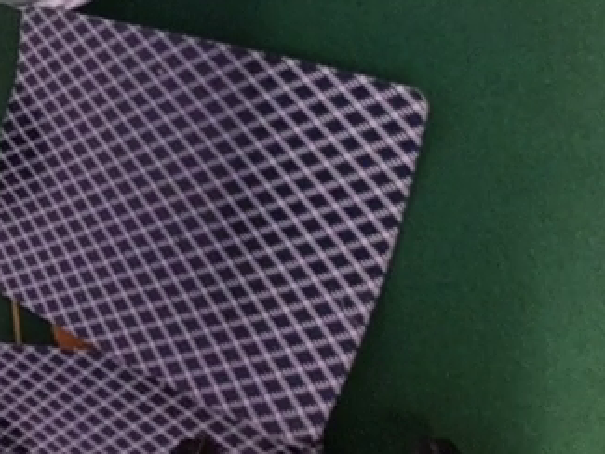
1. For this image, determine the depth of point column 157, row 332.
0.113 meters
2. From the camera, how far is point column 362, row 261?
0.104 meters
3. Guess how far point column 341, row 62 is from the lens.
0.104 meters
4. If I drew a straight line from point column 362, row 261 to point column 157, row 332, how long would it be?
0.040 meters
